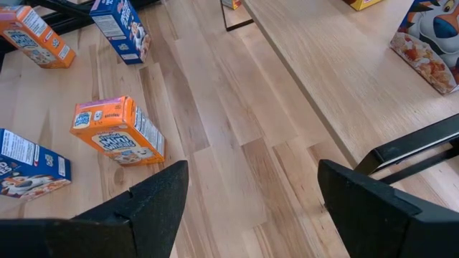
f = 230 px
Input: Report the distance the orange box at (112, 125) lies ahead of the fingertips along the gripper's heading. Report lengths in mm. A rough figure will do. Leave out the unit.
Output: 162
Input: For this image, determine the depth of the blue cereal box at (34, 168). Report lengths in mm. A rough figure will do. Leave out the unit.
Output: 315
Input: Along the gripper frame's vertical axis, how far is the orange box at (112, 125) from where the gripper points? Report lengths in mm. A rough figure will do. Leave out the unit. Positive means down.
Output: 37
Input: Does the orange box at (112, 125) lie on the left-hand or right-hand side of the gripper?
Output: left
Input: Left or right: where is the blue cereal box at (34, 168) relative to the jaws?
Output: left
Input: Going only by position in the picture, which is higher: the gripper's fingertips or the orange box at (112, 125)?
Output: the orange box at (112, 125)
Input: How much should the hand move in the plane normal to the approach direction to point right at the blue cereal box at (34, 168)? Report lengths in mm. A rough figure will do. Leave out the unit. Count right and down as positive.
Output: [-285, 105]
